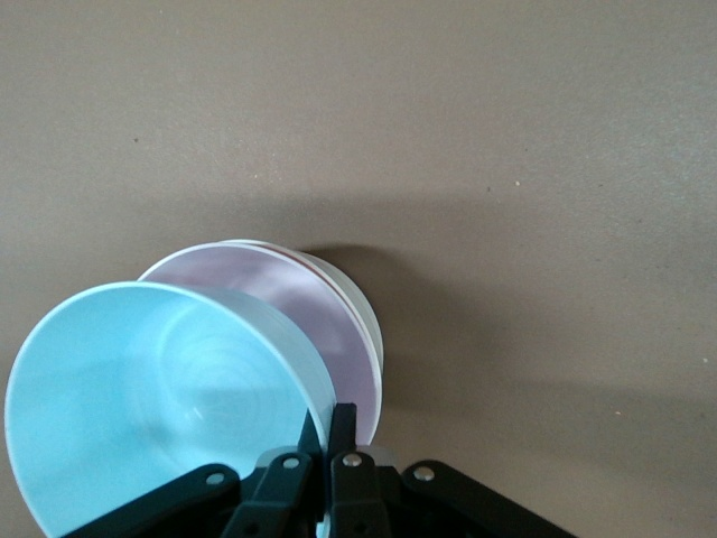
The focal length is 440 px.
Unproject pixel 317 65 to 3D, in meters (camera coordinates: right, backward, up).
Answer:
(-0.021, -0.205, 0.098)

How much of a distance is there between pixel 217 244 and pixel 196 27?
0.387 ft

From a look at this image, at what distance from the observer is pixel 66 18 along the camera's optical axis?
0.244m

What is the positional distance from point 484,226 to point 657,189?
0.224 ft

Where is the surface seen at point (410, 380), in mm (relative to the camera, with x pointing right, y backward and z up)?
(24, -214, -54)

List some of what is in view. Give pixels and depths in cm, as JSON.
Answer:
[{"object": "white bowl", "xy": [355, 299], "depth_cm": 19.7}, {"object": "pink bowl", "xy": [308, 314], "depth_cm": 18.3}]

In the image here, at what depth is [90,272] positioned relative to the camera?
265 millimetres

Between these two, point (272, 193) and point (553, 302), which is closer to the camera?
point (553, 302)

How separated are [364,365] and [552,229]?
100 millimetres

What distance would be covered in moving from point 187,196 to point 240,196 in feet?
0.109

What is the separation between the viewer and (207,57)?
0.222m

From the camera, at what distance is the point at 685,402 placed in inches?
7.09

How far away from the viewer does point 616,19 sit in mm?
168

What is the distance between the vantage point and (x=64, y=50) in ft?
0.812

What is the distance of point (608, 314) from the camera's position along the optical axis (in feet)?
0.605

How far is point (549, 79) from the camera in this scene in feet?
0.585

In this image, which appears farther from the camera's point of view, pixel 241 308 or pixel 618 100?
pixel 618 100

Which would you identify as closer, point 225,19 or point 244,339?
point 244,339
